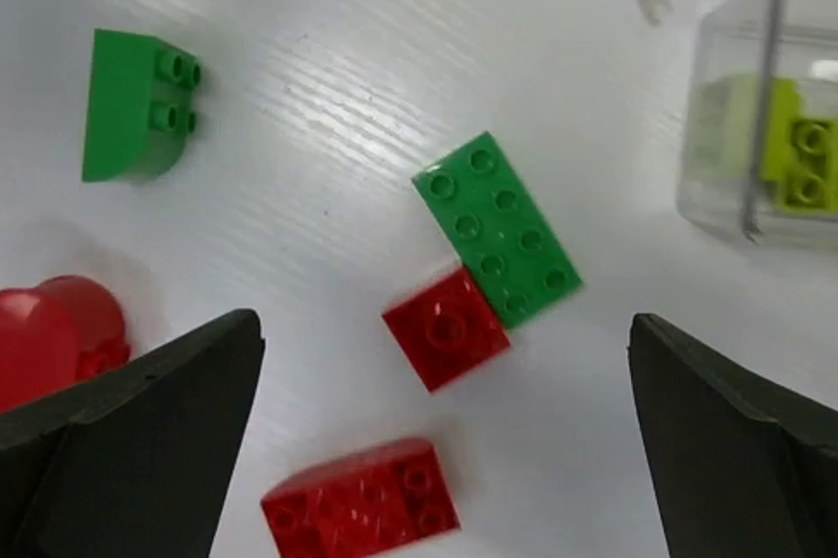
Input: Measured from the red lego at (368,503), is the green lego at (485,212) up or down in the camera frame?
Output: up
Input: Is the green lego at (485,212) more than 2 in in width?
Output: no
Input: In terms of width, is the red lego at (368,503) larger than 3 in?
Output: no
